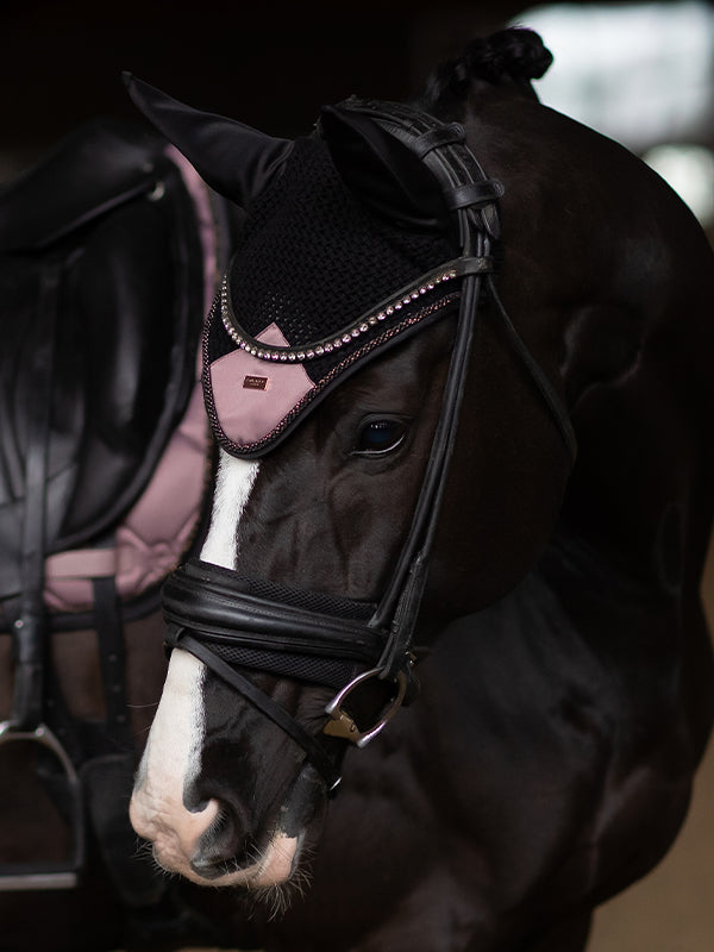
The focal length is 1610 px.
Input: Now determine: the leather strap located at (37, 511) or the black ear bonnet, which is farther from the camera?
Output: The leather strap
Input: Tell me how far into the scene the rhinestone browband trim sits, measured from the camera.
Output: About 4.2 ft
